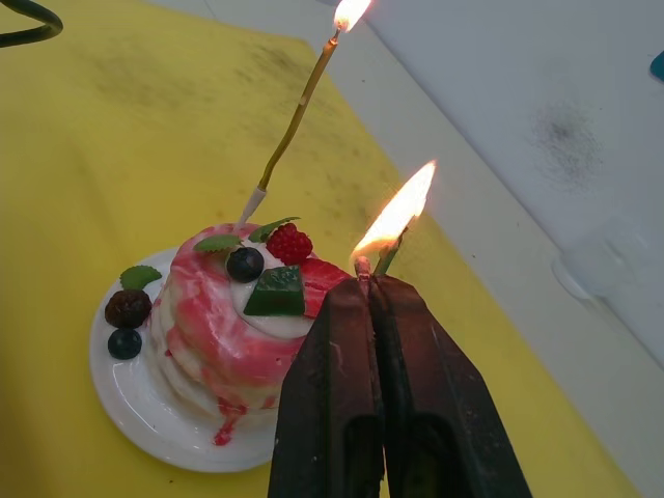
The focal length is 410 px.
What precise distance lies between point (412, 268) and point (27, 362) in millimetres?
278

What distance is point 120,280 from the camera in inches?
8.11

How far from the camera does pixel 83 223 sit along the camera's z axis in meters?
0.230

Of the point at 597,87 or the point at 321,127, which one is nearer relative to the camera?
the point at 321,127

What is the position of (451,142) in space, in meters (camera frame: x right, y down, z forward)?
(0.200, -0.170, 0.655)

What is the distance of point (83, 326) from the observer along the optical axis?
0.646ft

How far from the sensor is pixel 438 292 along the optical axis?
360 mm

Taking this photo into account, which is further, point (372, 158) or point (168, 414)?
point (372, 158)

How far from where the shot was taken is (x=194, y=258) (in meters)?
0.171

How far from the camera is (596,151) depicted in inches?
22.66

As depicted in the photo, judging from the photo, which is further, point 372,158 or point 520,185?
point 520,185

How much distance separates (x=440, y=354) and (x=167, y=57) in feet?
1.324

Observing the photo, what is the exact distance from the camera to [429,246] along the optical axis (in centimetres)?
39.9

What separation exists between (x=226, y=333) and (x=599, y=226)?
1.987 ft

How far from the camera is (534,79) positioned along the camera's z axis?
0.630 m

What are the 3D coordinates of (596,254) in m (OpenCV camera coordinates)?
(0.359, 0.009, 0.537)

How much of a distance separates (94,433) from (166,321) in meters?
0.059
